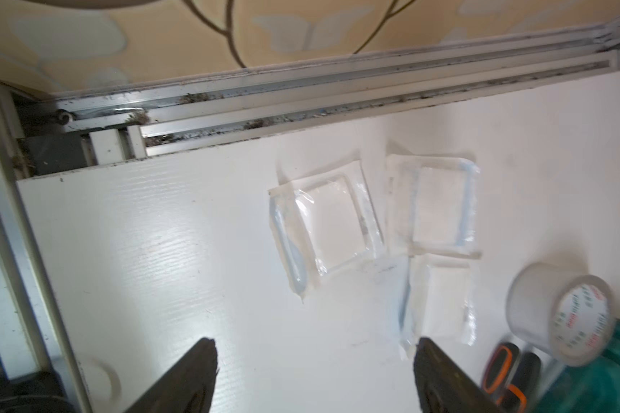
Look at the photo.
Query: Is the tape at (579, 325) right of the gripper or left of it?
Result: right
Query: How much reach is still needed along the approach axis to get level with the tape, in centimeters?
Result: 13.3
